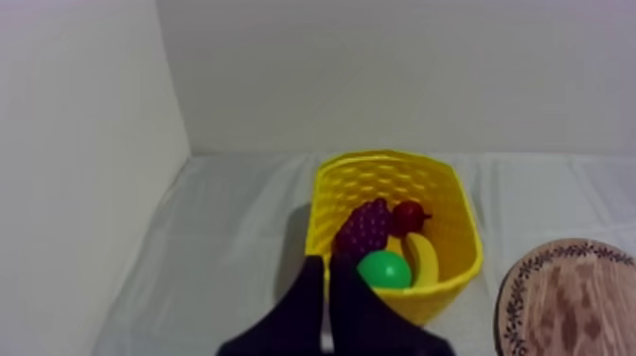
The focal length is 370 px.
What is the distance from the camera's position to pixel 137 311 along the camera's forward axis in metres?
0.448

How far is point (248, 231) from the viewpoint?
1.826 feet

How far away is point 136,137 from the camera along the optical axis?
1.770ft

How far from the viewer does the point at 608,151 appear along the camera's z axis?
1.998 feet

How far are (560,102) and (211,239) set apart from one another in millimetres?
677

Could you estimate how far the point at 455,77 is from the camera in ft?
1.932

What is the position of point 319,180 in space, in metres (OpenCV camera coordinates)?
(0.002, -0.001, 0.473)

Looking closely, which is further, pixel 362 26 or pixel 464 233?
pixel 362 26

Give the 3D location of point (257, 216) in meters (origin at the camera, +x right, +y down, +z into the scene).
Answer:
(-0.095, 0.056, 0.581)

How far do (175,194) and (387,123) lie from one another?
1.358 feet

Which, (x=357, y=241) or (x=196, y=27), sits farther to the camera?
(x=196, y=27)

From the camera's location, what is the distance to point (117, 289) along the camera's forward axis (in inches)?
18.65

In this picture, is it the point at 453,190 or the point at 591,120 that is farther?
the point at 591,120

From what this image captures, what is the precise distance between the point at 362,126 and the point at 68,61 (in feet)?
1.645

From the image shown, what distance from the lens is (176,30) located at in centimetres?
58.5

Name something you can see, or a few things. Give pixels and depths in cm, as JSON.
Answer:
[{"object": "wooden board", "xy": [568, 297], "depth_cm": 38.6}, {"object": "yellow basket", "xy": [432, 296], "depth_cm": 32.6}, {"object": "banana", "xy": [423, 258], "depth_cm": 44.2}]

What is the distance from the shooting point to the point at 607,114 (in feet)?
1.862

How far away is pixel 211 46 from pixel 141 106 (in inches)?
6.43
